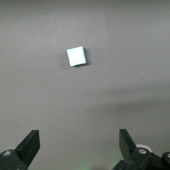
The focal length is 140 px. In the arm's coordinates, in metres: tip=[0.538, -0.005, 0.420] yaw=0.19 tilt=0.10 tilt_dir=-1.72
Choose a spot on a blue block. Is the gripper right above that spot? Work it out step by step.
Blue block: at (76, 56)
Where the gripper would land: (89, 82)
Offset right in the image ≈ -0.045 m
Offset up in the image ≈ 0.107 m
Image right, in the arm's axes = (cos(yaw), sin(yaw)) = (cos(0.19), sin(0.19)) = (0.982, 0.189)
Image up, in the arm's axes = (-sin(yaw), cos(yaw)) = (-0.189, 0.982)
Move = offset right × image right + offset up × image up = -0.045 × (0.982, 0.189) + 0.107 × (-0.189, 0.982) = (-0.064, 0.097) m
New position = tip + move = (0.538, -0.005) + (-0.064, 0.097) = (0.474, 0.092) m
Distance to move = √((-0.064)² + 0.097²) = 0.116 m
Lined up (within 0.02 m)? 0.116 ≥ 0.02, so no
